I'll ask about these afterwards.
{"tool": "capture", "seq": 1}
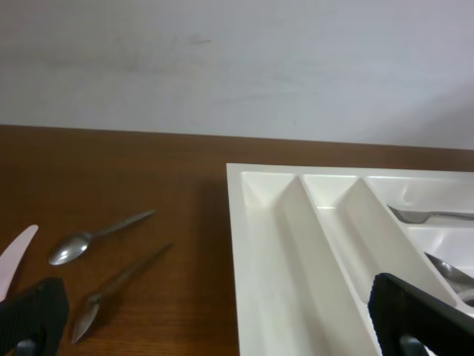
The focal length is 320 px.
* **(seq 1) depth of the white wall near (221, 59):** 54.8 cm
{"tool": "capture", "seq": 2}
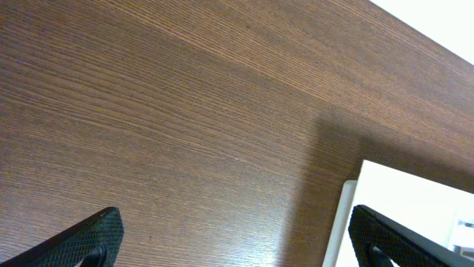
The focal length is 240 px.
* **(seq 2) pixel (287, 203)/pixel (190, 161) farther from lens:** pixel (287, 203)
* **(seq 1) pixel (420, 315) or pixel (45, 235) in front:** pixel (420, 315)
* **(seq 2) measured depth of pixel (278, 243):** 29.2 cm
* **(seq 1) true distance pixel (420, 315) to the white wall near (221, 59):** 53.3 cm
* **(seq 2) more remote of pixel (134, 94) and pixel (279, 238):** pixel (279, 238)
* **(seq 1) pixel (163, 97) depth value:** 57.6 cm
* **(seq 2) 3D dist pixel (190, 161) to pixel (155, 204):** 5.5 cm
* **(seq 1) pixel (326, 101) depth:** 59.3 cm
